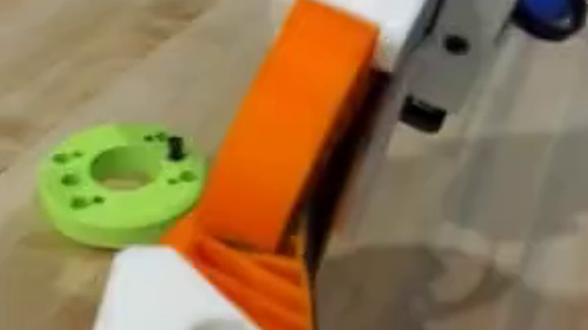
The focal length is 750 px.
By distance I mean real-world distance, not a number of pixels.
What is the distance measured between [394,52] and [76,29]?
1.447 ft

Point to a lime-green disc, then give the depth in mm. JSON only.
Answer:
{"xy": [121, 181], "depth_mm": 416}

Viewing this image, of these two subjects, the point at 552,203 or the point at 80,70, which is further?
the point at 80,70

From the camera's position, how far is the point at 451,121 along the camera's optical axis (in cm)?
49.7

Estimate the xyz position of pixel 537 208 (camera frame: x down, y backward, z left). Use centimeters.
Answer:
(2.5, -43.4, -14.3)

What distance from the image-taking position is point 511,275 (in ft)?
1.280

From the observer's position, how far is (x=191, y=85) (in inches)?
19.84

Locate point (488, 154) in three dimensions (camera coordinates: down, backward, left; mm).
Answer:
(-7, -472, -124)

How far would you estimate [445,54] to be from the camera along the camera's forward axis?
22.2 cm

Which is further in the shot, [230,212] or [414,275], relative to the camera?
[414,275]

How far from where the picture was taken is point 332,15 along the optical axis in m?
0.153

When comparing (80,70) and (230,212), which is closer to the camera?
(230,212)

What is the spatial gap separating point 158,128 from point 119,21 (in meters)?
0.167

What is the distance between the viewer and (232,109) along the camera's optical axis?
1.597 feet

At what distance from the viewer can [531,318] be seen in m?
0.367

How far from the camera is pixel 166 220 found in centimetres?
37.5

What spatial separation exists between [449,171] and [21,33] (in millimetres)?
317

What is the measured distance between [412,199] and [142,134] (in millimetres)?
159
